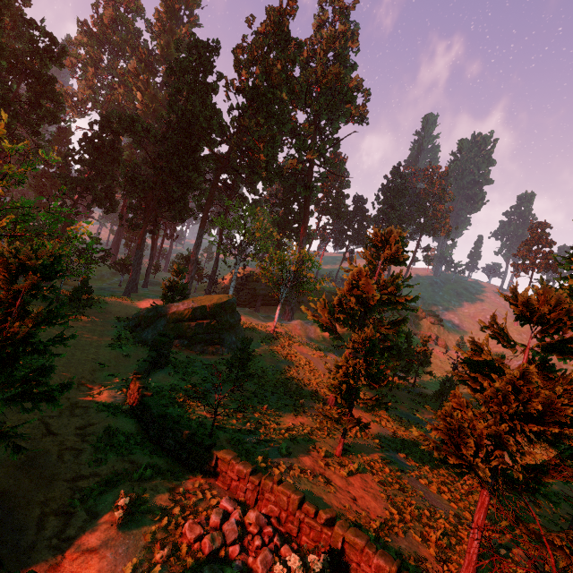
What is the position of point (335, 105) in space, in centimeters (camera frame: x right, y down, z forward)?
(692, -2573, 4066)

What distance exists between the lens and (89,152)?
38.2m

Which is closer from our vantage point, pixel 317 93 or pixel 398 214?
pixel 317 93

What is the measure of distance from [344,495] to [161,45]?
3312 inches

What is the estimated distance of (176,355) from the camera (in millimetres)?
21625

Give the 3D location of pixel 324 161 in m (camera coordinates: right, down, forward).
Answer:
(7.06, -23.16, 53.12)

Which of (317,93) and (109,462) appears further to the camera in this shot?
(317,93)

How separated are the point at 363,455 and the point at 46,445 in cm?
1324

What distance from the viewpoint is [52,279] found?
24.5 feet

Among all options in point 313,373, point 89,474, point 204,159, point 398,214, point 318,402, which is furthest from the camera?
point 398,214

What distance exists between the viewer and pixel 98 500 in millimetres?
7895

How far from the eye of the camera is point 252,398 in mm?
17906

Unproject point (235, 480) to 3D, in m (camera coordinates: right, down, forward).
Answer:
(-1.65, 6.22, 9.19)

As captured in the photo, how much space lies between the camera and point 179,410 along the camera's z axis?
14.0 metres

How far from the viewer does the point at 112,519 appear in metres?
7.25

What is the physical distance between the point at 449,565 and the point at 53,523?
11.1 m

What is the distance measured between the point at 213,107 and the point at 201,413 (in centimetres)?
4304

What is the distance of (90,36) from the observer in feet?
197

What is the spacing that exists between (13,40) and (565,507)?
84537 millimetres

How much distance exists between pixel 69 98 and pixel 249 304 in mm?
54828

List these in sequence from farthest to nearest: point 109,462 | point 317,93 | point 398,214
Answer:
point 398,214 → point 317,93 → point 109,462

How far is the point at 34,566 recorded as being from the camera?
591 cm

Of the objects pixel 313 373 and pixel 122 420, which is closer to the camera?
pixel 122 420
